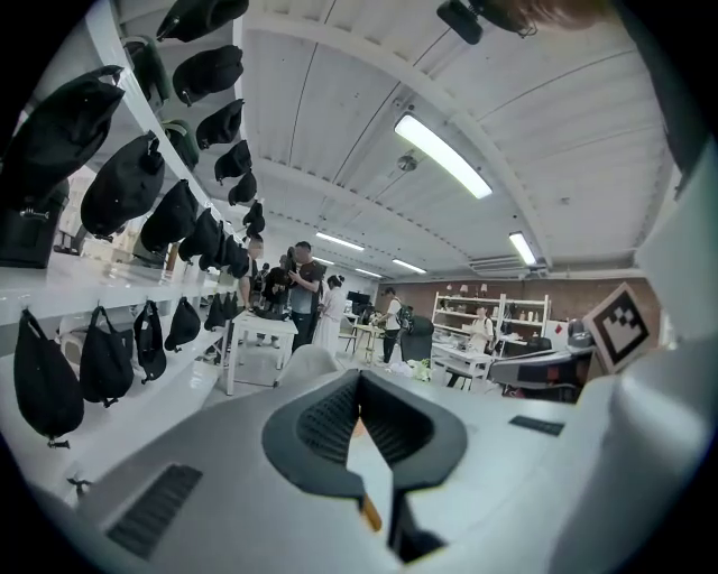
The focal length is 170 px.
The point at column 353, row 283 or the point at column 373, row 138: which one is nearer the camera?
The point at column 373, row 138.
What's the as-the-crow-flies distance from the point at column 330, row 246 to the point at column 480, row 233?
Roughly 3.96 m.
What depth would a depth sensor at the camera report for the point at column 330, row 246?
Roughly 5.08 m.
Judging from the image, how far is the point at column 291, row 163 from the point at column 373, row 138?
Roughly 1.34 m.
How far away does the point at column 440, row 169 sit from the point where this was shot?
Roughly 1.71 m.
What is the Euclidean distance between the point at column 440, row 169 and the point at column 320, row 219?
Roughly 2.90 m.
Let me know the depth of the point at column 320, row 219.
Roughly 3.87 m.
